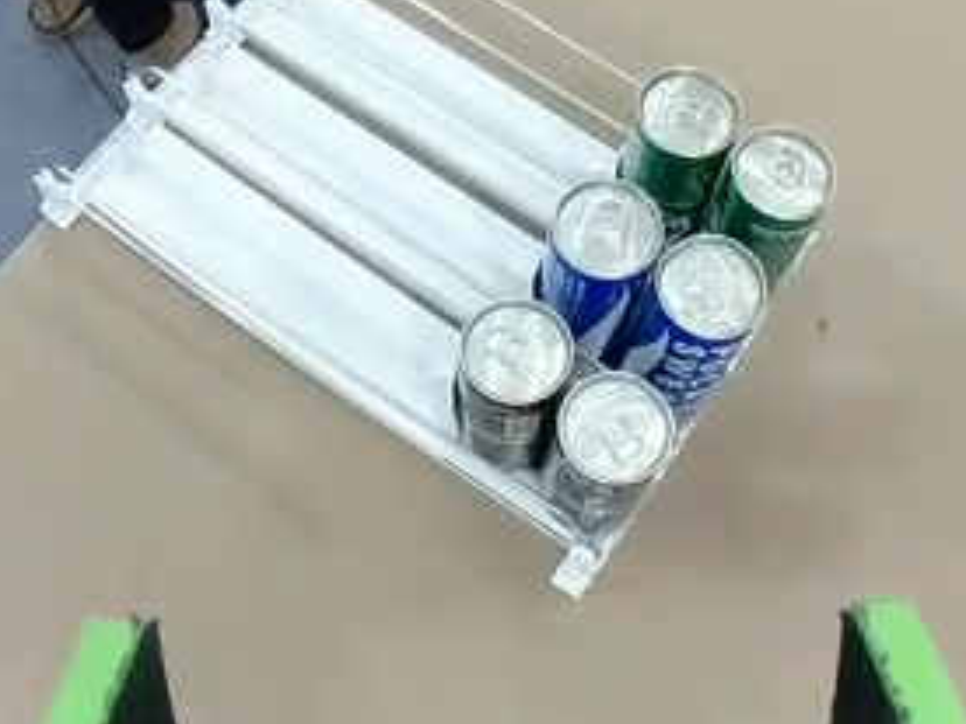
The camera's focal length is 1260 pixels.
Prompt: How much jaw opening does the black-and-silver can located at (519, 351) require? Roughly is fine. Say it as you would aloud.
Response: five centimetres

